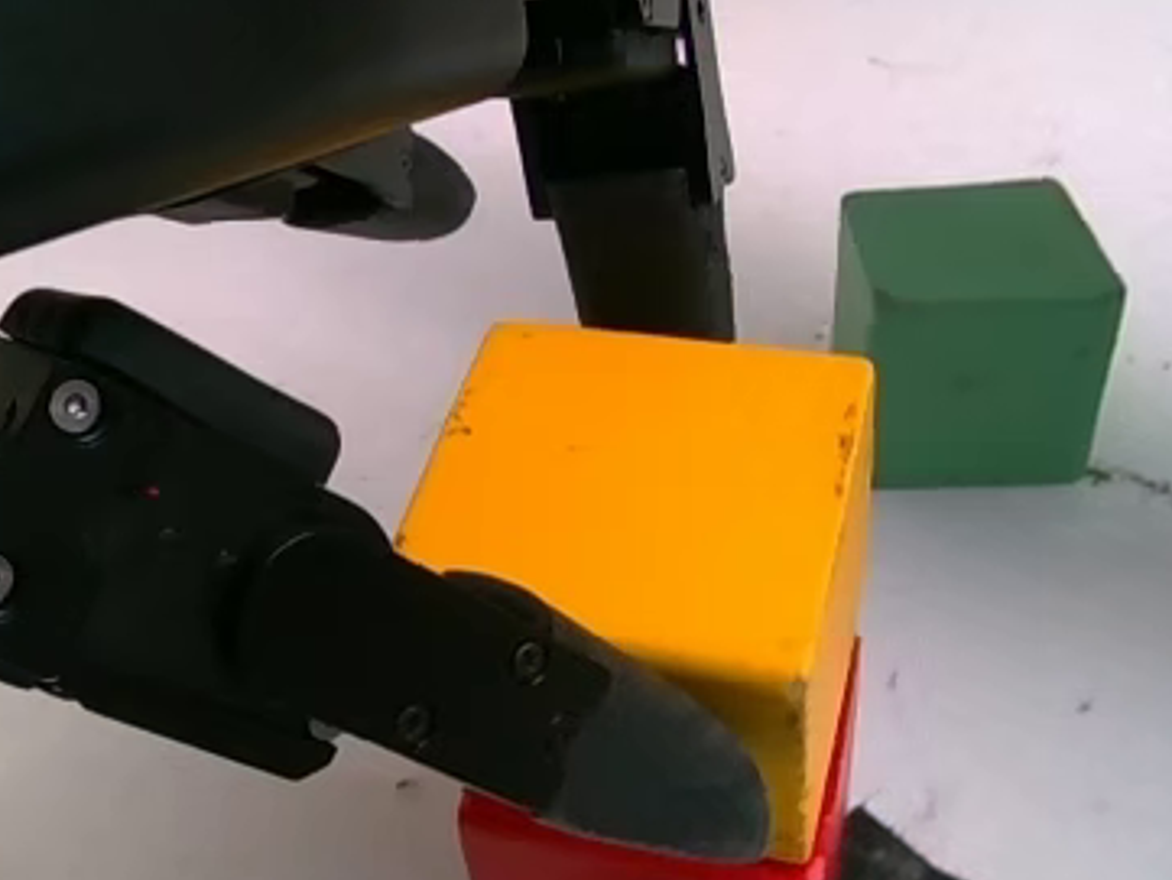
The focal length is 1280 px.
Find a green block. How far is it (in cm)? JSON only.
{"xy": [978, 293], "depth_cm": 23.2}
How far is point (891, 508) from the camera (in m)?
0.257
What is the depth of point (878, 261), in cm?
24.2
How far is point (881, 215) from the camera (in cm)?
25.3
